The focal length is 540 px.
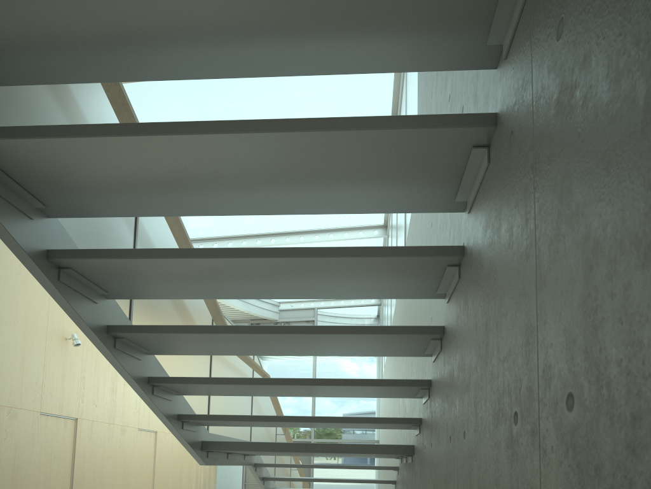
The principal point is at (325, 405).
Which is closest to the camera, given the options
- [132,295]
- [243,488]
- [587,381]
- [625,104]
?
[625,104]

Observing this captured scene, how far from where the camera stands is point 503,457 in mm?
1285

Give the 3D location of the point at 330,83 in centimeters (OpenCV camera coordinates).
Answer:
(6, -394, 660)

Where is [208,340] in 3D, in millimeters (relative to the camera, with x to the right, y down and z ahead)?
(-552, -311, 2543)

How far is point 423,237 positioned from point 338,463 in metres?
12.5

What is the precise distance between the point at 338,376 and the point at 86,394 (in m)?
8.52

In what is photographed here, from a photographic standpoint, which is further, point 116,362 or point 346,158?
point 116,362

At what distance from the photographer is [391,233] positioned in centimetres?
943

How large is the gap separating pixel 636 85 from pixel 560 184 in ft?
0.87

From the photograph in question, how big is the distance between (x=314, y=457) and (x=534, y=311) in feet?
48.2

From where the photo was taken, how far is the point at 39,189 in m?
1.79

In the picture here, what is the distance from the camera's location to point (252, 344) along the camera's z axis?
103 inches

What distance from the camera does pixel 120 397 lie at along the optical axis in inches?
376

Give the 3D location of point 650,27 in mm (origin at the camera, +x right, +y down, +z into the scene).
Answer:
(381, -444, 634)

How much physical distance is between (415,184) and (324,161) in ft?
1.02

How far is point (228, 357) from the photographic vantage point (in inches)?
184

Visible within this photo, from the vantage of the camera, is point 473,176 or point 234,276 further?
point 234,276

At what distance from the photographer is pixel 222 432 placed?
452cm

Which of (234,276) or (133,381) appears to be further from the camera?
(133,381)

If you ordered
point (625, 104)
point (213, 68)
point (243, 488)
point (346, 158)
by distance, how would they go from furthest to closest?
point (243, 488) → point (346, 158) → point (213, 68) → point (625, 104)

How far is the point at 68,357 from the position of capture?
25.9 feet

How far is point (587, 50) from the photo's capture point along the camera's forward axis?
82 centimetres

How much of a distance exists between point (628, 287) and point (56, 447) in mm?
8194
